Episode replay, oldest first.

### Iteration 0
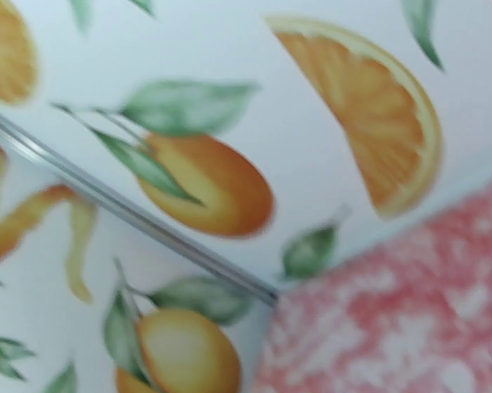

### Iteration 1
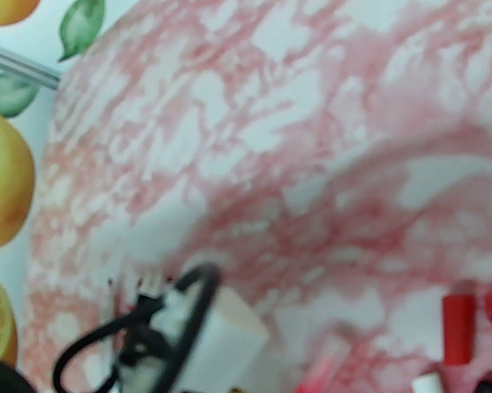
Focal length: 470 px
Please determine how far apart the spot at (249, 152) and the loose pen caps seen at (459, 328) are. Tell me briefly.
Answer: Roughly 22.4 centimeters.
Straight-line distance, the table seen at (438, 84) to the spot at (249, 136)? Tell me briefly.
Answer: It comes to 16.7 centimeters.
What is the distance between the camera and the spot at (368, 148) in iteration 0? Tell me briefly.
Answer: Close to 63.5 centimeters.
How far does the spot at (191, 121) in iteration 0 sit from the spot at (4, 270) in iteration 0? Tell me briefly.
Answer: ~45.6 centimeters
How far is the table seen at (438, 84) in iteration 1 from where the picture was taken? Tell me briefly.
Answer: Around 27.1 centimeters.
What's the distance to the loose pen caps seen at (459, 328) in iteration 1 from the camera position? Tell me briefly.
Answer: About 21.2 centimeters.
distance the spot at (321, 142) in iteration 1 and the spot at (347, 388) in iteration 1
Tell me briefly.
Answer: Looks like 16.8 centimeters.
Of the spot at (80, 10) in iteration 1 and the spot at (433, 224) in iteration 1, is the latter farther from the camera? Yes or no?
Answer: No
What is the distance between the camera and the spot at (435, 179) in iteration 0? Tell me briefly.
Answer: That's 62.9 centimeters.
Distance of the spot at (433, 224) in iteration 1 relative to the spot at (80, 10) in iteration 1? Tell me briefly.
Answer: About 72.1 centimeters, straight-line.
